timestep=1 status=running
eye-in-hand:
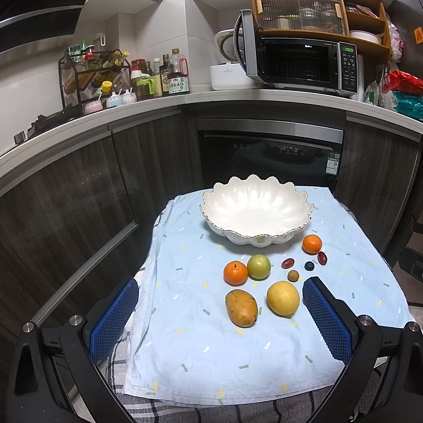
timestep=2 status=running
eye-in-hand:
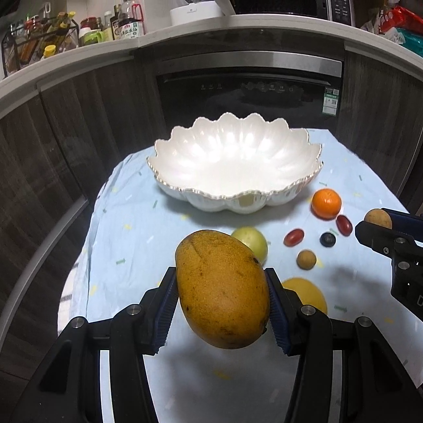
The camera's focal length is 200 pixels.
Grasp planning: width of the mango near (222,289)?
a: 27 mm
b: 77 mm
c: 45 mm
c: 45 mm
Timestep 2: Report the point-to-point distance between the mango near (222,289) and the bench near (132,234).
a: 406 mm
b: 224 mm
b: 224 mm
